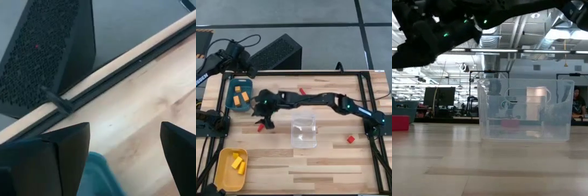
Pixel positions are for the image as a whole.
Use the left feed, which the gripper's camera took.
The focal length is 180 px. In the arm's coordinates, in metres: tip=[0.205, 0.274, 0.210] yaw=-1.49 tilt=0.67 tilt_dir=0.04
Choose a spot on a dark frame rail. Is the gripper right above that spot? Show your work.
Dark frame rail: at (112, 82)
Going straight down, the gripper lands at: (111, 149)
Gap right in the picture ≈ 0.003 m
Gap up in the picture ≈ 0.123 m
Picture right, in the arm's axes = (cos(yaw), sin(yaw)) = (cos(-1.49), sin(-1.49)) = (0.081, -0.997)
Picture up, in the arm's axes = (-sin(yaw), cos(yaw)) = (0.997, 0.081)
Move = gap right × picture right + gap up × picture up = 0.003 × (0.081, -0.997) + 0.123 × (0.997, 0.081) = (0.123, 0.007) m
Target = tip + move = (0.205, 0.274) + (0.123, 0.007) = (0.328, 0.281) m
Distance to move = √(0.123² + 0.007²) = 0.123 m
Lined up (within 0.02 m)? 0.123 ≥ 0.02, so no
